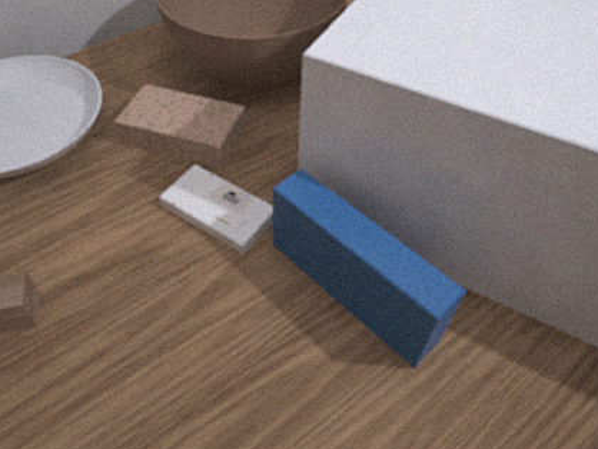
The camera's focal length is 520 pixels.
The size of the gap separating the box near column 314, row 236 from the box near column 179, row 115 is 6.3 centimetres.
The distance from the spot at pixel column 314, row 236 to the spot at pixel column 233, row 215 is 6.1 centimetres.
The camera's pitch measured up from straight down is 38 degrees.
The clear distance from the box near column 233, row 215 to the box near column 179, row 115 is 0.8 centimetres.
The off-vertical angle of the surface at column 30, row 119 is 90 degrees.
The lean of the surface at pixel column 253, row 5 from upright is 34 degrees.
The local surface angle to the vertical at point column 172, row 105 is 90 degrees.
